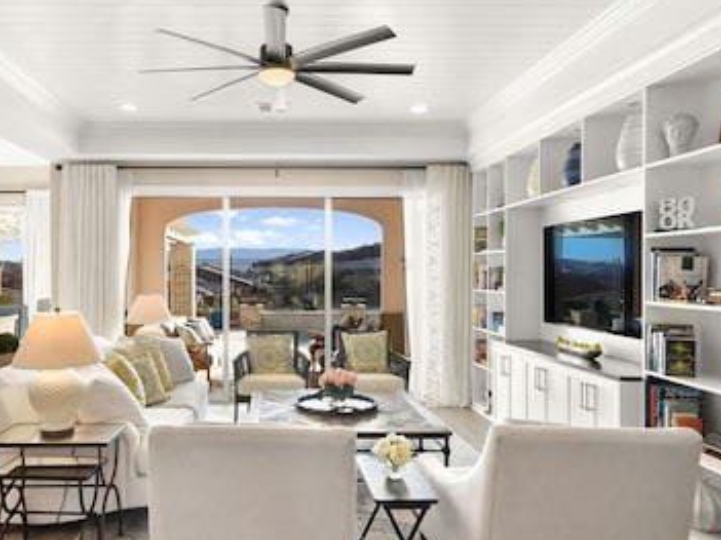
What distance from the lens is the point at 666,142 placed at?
413 cm

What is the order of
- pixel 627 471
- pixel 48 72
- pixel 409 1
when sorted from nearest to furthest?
pixel 627 471 → pixel 409 1 → pixel 48 72

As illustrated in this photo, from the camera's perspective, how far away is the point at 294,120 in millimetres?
6516

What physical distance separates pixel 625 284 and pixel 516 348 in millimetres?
1271

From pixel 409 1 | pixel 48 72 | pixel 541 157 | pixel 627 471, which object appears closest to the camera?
pixel 627 471

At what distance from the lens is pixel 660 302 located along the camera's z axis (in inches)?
158

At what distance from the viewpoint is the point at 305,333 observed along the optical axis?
7.61m

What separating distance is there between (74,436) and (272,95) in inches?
127

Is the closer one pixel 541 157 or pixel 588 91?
pixel 588 91

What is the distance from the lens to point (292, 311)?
7.59m

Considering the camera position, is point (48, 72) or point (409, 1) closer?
point (409, 1)

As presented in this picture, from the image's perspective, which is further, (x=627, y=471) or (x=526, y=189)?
(x=526, y=189)

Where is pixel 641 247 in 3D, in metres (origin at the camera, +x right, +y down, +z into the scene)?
(1.67, -0.13, 4.50)

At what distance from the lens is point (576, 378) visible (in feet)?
15.5

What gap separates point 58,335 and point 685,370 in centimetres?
318

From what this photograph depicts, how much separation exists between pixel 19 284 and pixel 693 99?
7188 mm

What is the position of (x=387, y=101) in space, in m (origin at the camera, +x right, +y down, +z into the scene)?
(0.20, -1.38, 5.90)

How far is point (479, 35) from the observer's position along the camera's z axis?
4.39 meters

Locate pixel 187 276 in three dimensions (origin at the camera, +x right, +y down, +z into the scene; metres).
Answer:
(-1.88, 0.07, 7.48)

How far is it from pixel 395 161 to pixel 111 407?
13.8ft

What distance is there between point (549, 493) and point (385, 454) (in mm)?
685

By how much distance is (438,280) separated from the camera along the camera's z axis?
24.0 feet

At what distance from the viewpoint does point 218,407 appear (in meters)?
7.02
